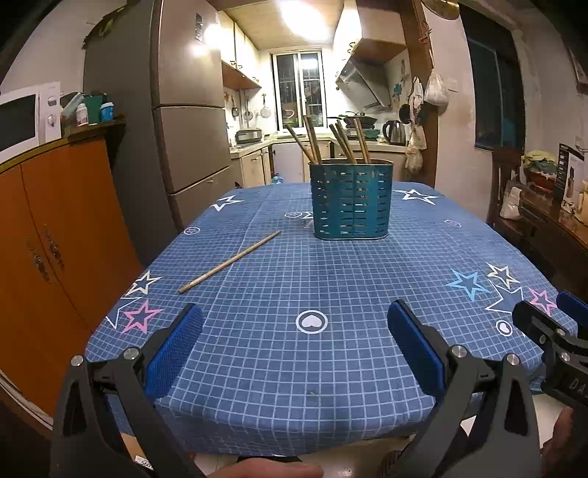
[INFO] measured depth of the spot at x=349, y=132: 1977mm.
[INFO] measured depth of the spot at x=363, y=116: 1911mm.
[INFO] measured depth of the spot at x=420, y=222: 460mm.
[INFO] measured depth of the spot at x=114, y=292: 670mm.
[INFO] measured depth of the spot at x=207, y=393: 170mm.
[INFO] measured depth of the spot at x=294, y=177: 3074mm.
